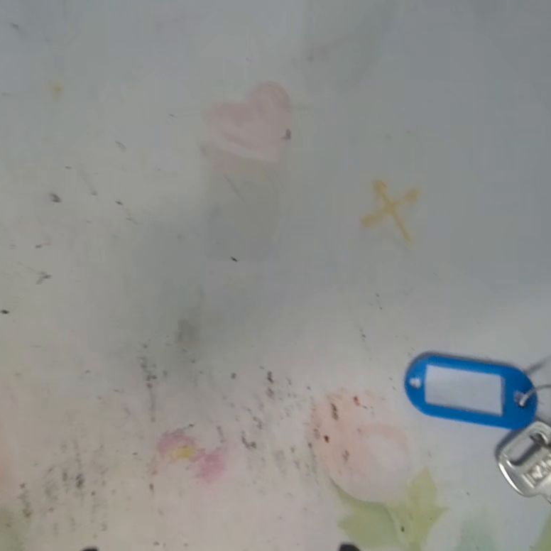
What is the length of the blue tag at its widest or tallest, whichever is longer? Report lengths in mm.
close to 50 millimetres

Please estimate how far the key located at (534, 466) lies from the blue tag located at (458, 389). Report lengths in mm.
Best guess: 38 millimetres.

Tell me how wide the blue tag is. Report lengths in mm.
Best guess: 23 millimetres.

